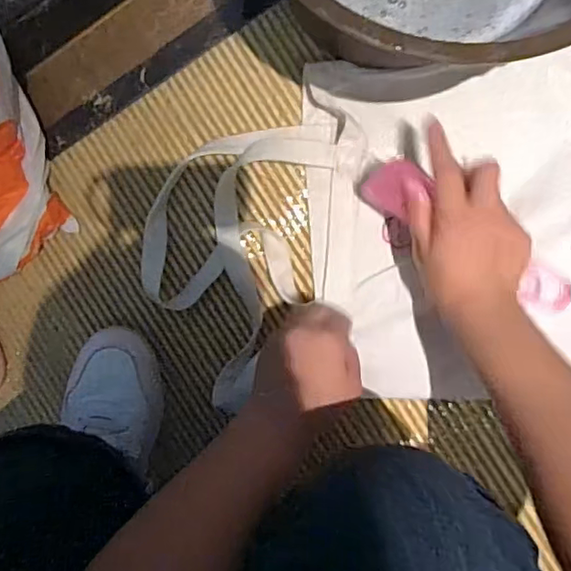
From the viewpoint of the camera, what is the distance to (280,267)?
548mm

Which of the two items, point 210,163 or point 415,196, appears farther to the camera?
point 210,163

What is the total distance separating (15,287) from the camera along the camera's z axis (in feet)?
1.753

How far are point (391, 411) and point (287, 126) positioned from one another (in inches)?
11.64

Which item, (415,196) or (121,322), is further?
(121,322)

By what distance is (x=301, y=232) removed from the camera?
1.805ft

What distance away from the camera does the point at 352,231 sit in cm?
55.0

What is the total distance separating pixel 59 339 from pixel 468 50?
449mm

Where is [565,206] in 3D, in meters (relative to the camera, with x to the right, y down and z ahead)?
(0.247, -0.073, 0.556)

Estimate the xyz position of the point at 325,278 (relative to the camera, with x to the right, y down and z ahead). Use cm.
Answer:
(3.6, -0.8, 55.3)

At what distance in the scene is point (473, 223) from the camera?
1.527 feet

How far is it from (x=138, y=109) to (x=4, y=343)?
0.282 m

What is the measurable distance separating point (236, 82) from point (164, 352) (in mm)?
278

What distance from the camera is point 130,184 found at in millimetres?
534

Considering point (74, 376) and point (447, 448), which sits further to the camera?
point (447, 448)

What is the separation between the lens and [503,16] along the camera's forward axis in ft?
1.467

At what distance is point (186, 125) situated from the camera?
52.6 cm

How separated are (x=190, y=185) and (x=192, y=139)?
0.149ft

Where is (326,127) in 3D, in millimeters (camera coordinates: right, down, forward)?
(36, -149, 533)

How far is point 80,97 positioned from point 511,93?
0.409 m

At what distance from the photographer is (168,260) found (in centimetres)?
54.0
